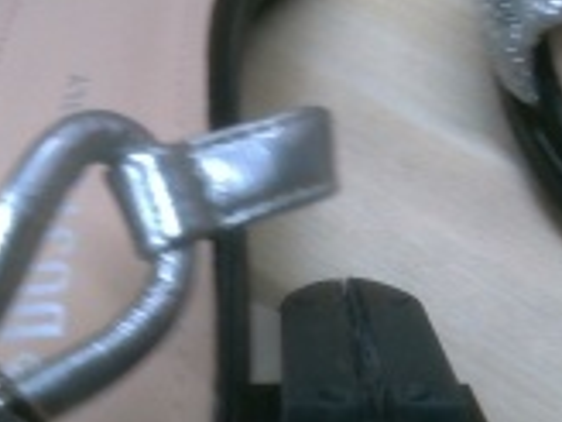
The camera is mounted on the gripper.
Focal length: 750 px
Does the camera see the surface at column 378, row 406 at a greater distance than the surface at column 344, row 90? (yes/no)
No.
please estimate depth for the surface at column 354, row 132
Use centimetres.
The distance between the camera and the surface at column 354, row 132 comes out to 15.0cm.
How far away from the viewer does the surface at column 508, row 413 sit (centimetres)?
The range from the camera to the surface at column 508, row 413 is 12.5cm.
does the surface at column 399, row 252 sit further than 7cm away from the lens
(yes/no)
Yes.
